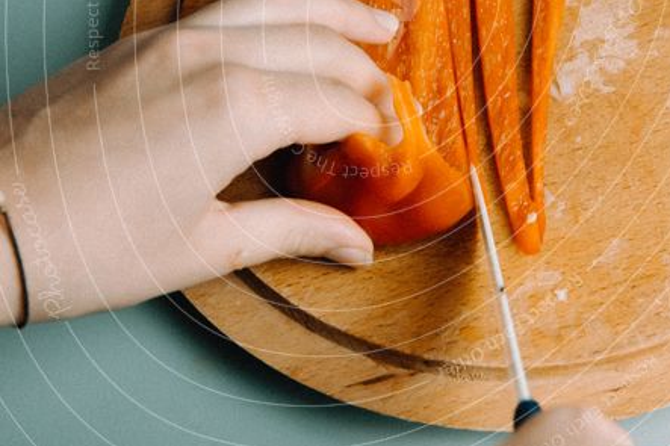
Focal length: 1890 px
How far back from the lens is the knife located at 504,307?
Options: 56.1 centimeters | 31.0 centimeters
56.1 centimeters
